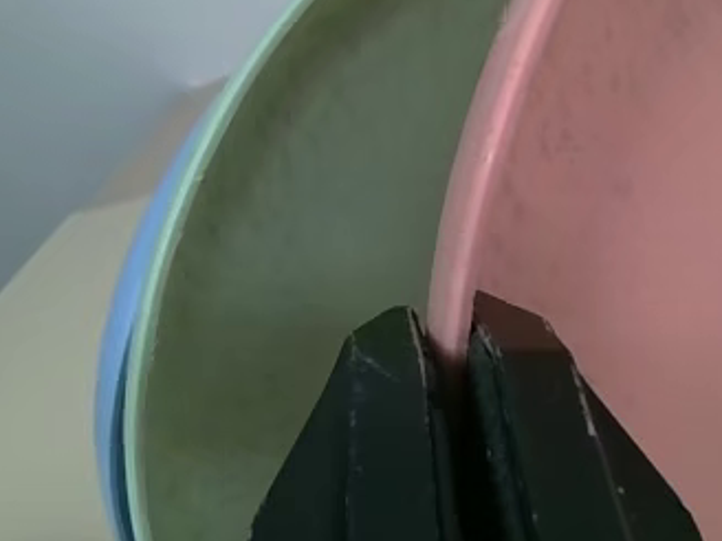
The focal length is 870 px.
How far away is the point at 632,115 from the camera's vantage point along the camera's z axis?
0.11 m

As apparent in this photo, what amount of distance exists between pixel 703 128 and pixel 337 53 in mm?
55

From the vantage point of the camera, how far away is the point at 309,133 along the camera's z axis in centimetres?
13.7

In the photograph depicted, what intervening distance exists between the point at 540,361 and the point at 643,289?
0.05m

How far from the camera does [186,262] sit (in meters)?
0.13

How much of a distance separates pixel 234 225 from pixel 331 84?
2.7 cm

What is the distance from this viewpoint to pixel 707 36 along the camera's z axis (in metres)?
0.12

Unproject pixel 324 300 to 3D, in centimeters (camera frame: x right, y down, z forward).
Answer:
(-0.6, 0.5, 14.3)

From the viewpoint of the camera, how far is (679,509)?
0.221 ft

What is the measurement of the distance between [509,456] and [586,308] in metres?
0.05

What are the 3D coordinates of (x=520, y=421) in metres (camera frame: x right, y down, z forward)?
(0.013, 0.012, 0.071)

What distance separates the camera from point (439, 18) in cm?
14.3

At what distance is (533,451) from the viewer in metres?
0.07

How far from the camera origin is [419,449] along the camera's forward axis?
0.07 m

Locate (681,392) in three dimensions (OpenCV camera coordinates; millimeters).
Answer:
(46, 18, 125)

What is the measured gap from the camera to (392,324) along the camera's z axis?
0.08 meters

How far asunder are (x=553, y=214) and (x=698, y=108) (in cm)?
3.2
